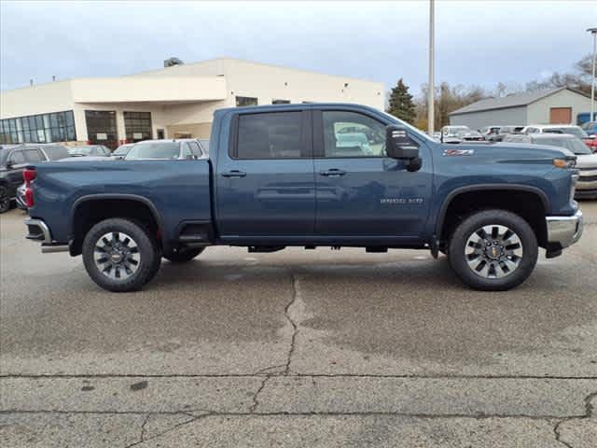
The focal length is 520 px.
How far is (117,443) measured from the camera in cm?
303

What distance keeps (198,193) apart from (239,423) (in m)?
2.99

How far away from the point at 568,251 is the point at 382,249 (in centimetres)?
345

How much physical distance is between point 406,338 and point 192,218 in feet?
8.79

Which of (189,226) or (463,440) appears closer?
(463,440)

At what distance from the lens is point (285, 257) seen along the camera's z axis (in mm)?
7797

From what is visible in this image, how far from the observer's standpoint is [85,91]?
42.1 metres

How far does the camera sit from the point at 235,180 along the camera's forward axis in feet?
18.3

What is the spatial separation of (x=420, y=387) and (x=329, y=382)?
24.7 inches

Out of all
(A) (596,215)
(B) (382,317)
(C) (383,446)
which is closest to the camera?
(C) (383,446)

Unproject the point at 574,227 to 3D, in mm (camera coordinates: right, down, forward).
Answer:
(2848, 34, 5336)

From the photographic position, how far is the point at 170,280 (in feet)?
21.6

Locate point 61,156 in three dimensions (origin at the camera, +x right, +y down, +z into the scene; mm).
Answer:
(-7341, -2091, 15969)

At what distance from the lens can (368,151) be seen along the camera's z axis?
5480 mm

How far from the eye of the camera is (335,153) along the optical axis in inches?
217

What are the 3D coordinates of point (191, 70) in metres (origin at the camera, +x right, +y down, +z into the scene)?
(-9.76, -14.02, 47.19)

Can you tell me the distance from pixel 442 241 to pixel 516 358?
81.1 inches

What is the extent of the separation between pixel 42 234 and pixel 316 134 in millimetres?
3338

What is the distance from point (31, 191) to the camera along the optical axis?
19.4 ft

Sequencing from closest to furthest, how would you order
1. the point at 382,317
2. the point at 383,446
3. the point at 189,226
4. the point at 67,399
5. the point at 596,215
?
the point at 383,446
the point at 67,399
the point at 382,317
the point at 189,226
the point at 596,215

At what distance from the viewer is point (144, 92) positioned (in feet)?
141

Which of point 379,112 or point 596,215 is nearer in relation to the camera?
point 379,112

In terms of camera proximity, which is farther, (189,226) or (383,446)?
(189,226)
